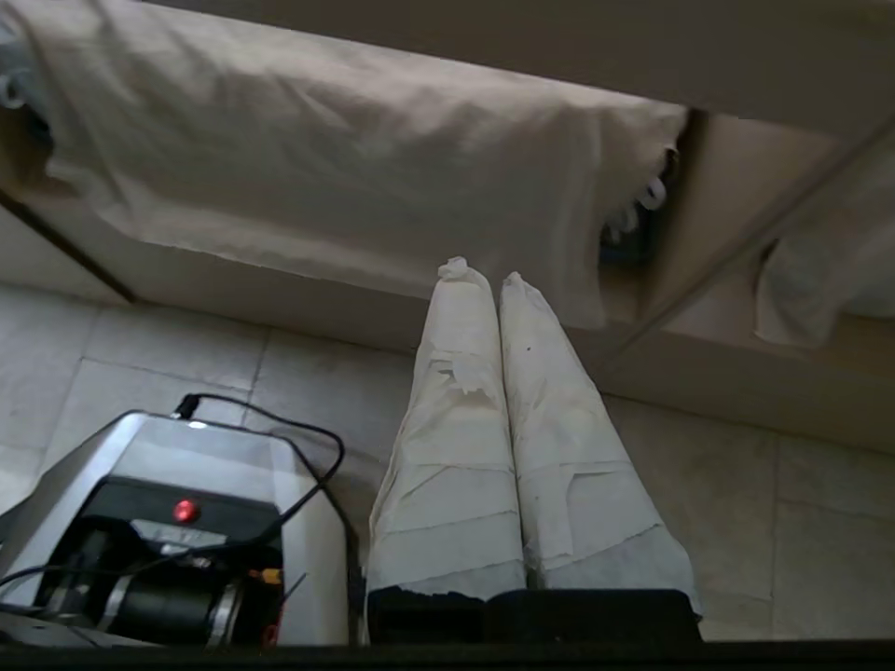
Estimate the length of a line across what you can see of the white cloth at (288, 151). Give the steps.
Real span ≈ 65.6 cm
Opposite edges: (46, 106), (613, 212)
Span in the image = sqrt((613 - 46)^2 + (212 - 106)^2) = 577 px
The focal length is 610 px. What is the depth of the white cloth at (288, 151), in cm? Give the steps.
Depth = focal length * real span / span in the image = 610 * 65.6 / 577 = 69.4 cm
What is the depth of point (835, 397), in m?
0.861
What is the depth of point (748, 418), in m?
1.070
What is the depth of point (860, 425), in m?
0.967
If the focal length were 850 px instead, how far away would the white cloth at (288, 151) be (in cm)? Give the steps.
Depth = focal length * real span / span in the image = 850 * 65.6 / 577 = 96.6 cm
